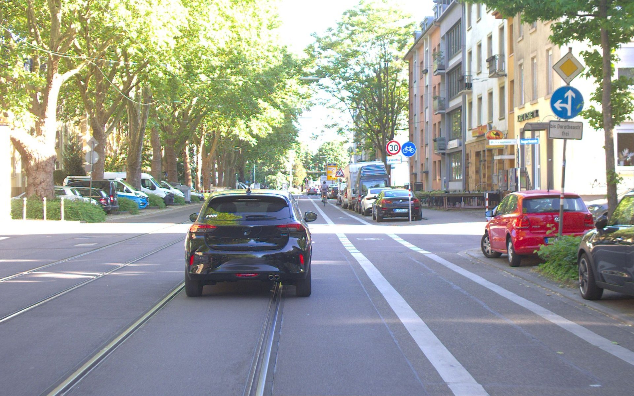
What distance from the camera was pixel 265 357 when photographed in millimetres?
10264

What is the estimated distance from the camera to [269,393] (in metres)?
8.37

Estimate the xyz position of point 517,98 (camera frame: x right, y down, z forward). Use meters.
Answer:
(10.33, -4.82, 57.62)

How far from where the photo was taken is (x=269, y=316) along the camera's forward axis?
13326mm

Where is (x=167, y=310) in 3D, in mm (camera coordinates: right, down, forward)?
(-1838, 1442, 14156)

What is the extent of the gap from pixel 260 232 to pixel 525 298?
427 centimetres

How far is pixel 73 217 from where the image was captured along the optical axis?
46832 millimetres

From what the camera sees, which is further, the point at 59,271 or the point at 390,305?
the point at 59,271

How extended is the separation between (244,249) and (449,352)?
14.3 feet

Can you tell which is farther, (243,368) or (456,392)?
(243,368)

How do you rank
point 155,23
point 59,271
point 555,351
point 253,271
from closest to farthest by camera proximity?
point 555,351, point 253,271, point 59,271, point 155,23

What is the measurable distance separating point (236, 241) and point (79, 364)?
15.6 feet

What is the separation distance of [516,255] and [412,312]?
8569 millimetres

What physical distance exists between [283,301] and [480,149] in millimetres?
55379

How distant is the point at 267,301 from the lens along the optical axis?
49.2ft

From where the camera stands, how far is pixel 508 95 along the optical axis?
2368 inches

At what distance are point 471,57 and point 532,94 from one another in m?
25.0

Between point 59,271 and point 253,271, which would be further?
point 59,271

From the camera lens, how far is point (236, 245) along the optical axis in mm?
14340

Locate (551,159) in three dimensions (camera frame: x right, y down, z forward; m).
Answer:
(9.57, -1.40, 45.75)

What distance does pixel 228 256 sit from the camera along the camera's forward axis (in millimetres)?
14344

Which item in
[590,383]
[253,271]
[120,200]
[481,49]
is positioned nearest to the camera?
[590,383]

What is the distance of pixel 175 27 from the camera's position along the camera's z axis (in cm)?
4607
